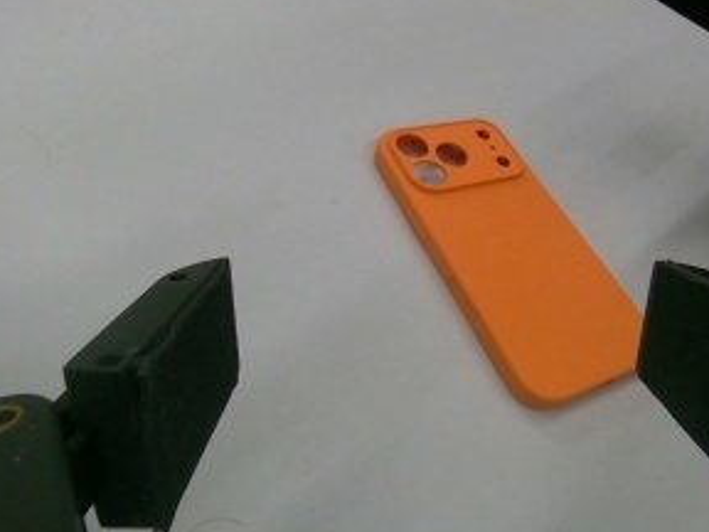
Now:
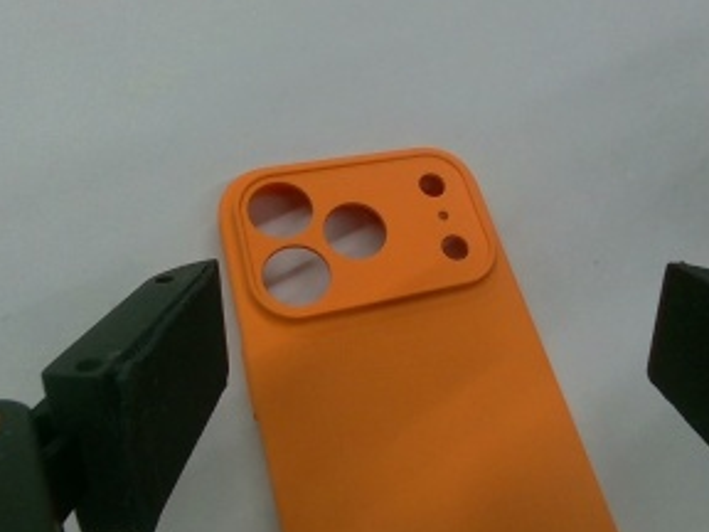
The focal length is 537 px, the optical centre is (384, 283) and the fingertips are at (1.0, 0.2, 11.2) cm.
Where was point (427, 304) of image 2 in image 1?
[496, 186]
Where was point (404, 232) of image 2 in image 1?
[476, 155]
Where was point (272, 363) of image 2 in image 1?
[430, 211]
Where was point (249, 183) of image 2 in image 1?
[393, 134]
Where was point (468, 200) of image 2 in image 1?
[503, 141]
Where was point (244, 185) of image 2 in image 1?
[391, 135]
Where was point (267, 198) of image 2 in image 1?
[404, 141]
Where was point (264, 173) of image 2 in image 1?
[399, 129]
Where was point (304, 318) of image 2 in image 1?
[439, 191]
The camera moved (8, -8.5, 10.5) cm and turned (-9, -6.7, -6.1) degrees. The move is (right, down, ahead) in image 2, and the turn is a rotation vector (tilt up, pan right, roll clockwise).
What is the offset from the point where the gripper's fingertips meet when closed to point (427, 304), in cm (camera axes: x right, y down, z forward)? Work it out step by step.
Same point in image 1: (496, 186)
Lens distortion: small
Without the rotation = (496, 186) rotated by (9, 6.7, 6.1) degrees = (585, 108)
Shift in y = 108 - 304 = -196 px
Pixels from centre = 108 - 283 = -175 px
Depth = (focal length * move down - pixels from centre * move ahead) / shift = (537 * (-8.5) - (-175) * 10.5) / (-196) = (-4564.5 - (-1837.5)) / (-196) = -2727 / (-196) = 13.9 cm
Right of the camera = (x - centre x) * depth / focal length = (427 - 384) * 13.9 / 537 = 1.1 cm
Down from the camera = (y - centre y) * depth / focal length = (304 - 283) * 13.9 / 537 = 0.5 cm
From the fingertips = (right, down, depth) - fingertips = (1.1, 0.5, 13.9) - (1.0, 0.2, 11.2) = (0.1, 0.3, 2.7) cm
Between the fingers? no
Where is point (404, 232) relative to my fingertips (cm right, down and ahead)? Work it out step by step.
Same point in image 1: (476, 155)
Lens distortion: small
Without the rotation = (476, 155) rotated by (9, 6.7, 6.1) degrees = (568, 71)
Shift in x = 568 - 404 = 164 px
Pixels from centre = 568 - 384 = 184 px
Depth = (focal length * move right - pixels from centre * move ahead) / shift = (537 * 8 - 184 * 10.5) / 164 = (4296 - 1932) / 164 = 2364 / 164 = 14.4 cm
Right of the camera = (x - centre x) * depth / focal length = (404 - 384) * 14.4 / 537 = 0.5 cm
Down from the camera = (y - centre y) * depth / focal length = (232 - 283) * 14.4 / 537 = -1.4 cm
From the fingertips = (right, down, depth) - fingertips = (0.5, -1.4, 14.4) - (1.0, 0.2, 11.2) = (-0.5, -1.6, 3.2) cm
Between the fingers? no
